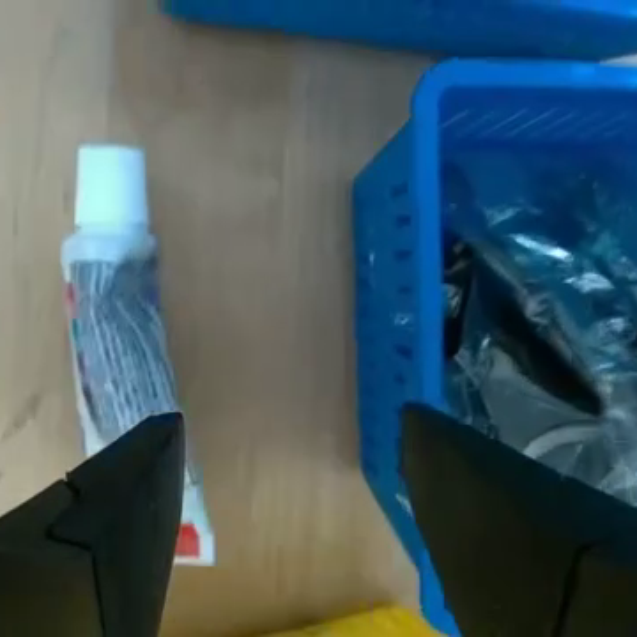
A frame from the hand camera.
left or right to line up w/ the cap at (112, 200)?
I'd say left.
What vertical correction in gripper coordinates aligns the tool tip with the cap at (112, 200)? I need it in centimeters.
Go 3.8 cm up.
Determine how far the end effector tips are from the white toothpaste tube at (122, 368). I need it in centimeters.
I estimate 4.2 cm.
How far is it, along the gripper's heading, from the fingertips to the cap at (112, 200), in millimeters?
Close to 34 mm.
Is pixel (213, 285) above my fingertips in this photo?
Yes.
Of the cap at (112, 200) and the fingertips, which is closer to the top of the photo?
The cap at (112, 200) is closer to the top edge than the fingertips.
